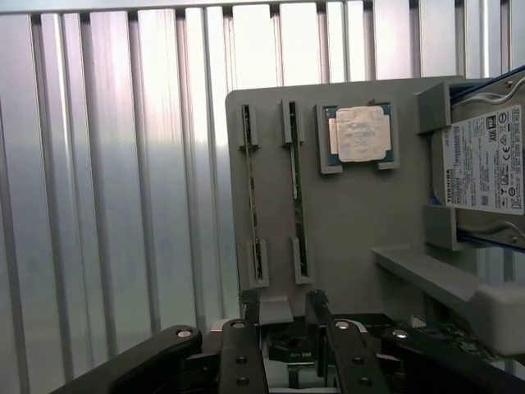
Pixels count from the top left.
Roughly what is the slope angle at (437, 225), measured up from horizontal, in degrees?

88

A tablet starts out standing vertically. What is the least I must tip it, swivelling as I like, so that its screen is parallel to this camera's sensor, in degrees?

88

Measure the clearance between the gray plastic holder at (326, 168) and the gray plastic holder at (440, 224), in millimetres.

40

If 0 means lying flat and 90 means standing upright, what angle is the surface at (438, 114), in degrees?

87

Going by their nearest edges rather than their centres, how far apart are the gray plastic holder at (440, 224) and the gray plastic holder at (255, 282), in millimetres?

134

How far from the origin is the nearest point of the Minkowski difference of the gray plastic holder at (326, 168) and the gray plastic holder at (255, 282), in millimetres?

71

